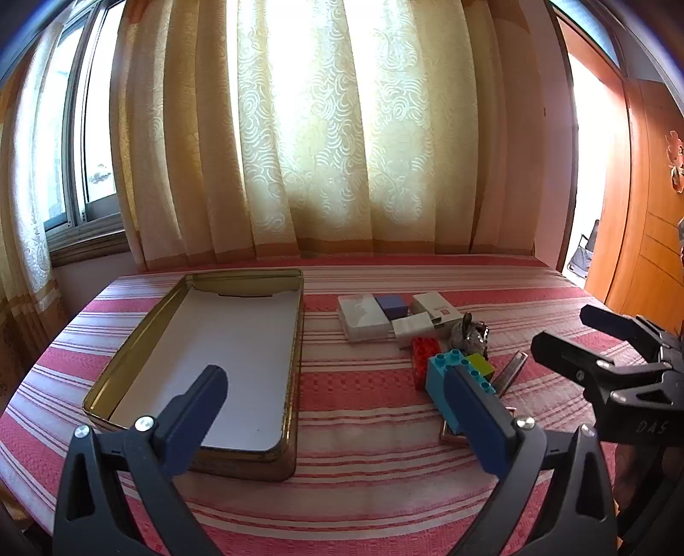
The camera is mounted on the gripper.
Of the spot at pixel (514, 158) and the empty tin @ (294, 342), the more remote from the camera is the spot at pixel (514, 158).
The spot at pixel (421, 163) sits 0.463 metres from the camera.
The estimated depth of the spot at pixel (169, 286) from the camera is 0.444 metres.
